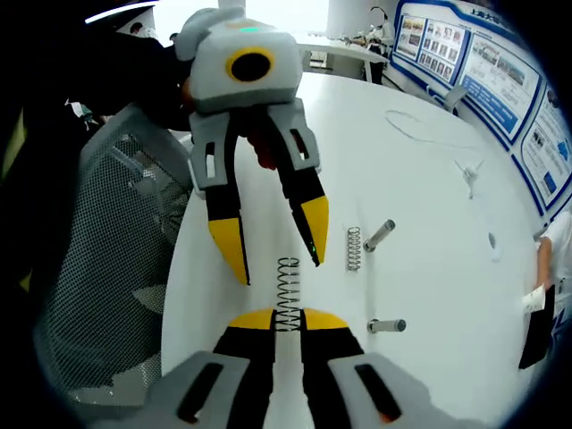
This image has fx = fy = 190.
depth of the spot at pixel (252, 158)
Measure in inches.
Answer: 12
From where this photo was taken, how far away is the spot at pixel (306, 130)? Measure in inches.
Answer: 5
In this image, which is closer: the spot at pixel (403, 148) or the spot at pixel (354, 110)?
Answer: spot at pixel (403, 148)
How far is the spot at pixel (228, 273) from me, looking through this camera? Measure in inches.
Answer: 8
